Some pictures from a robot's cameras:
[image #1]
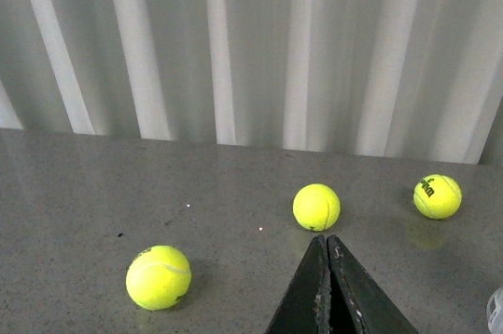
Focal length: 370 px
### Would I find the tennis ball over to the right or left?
Left.

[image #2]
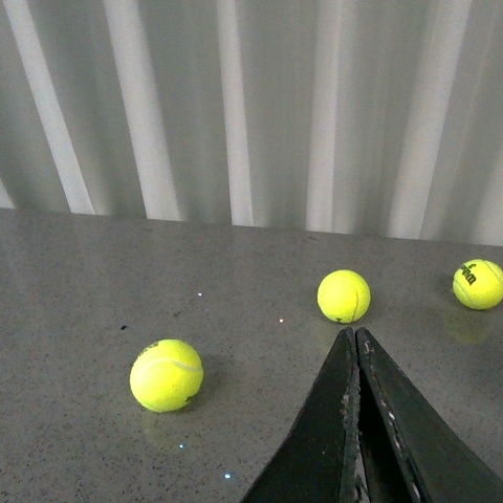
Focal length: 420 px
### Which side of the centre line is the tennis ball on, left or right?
Left.

